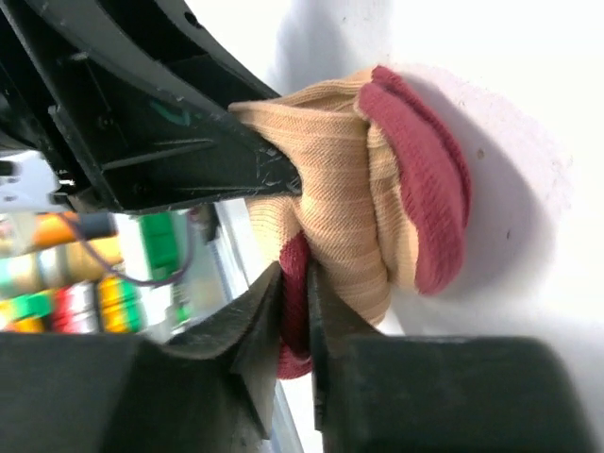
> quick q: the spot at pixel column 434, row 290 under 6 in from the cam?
yes
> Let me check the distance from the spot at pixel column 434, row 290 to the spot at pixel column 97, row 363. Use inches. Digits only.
3.8
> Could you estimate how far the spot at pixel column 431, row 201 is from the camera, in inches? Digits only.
4.0
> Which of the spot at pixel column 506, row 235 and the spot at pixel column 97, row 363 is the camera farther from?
spot at pixel column 506, row 235
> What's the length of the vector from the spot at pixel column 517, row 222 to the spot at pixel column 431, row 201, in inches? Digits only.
1.0
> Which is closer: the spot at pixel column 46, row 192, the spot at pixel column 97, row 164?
spot at pixel column 97, row 164
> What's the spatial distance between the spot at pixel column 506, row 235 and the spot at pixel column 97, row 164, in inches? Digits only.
5.7
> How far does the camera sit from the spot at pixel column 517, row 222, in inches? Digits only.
4.0
